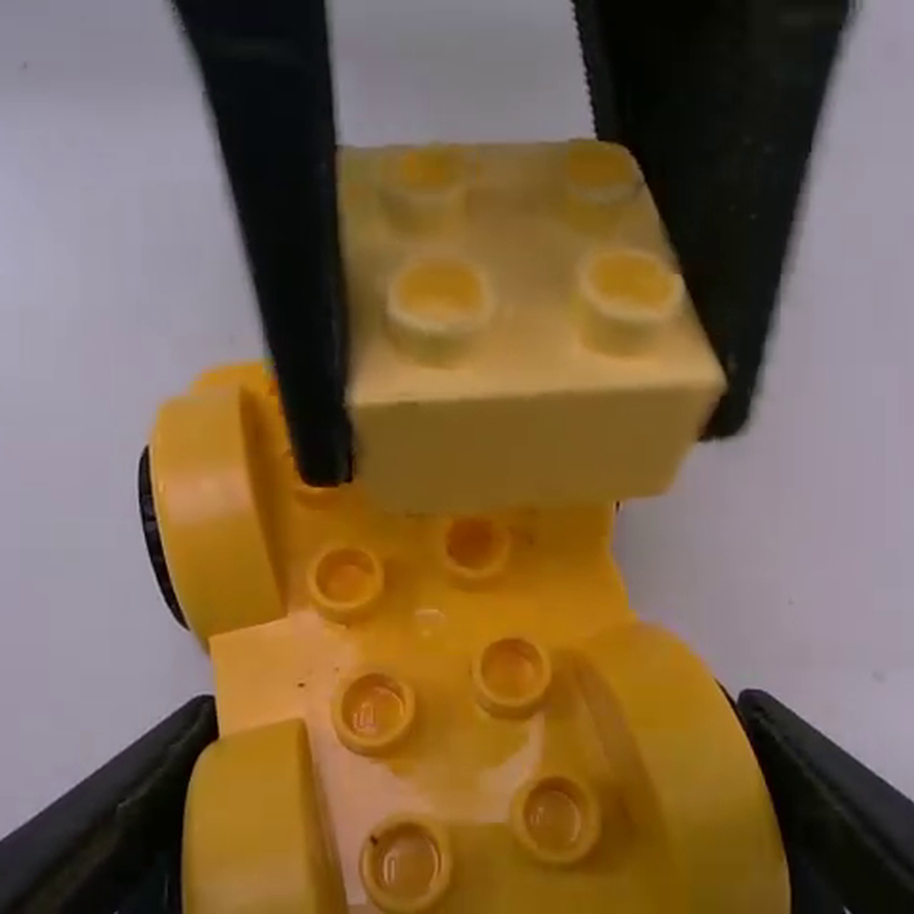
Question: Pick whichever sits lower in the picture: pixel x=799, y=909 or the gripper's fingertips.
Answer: pixel x=799, y=909

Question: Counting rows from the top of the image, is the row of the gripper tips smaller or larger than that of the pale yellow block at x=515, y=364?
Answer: larger

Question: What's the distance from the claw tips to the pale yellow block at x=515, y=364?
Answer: 5.4 cm

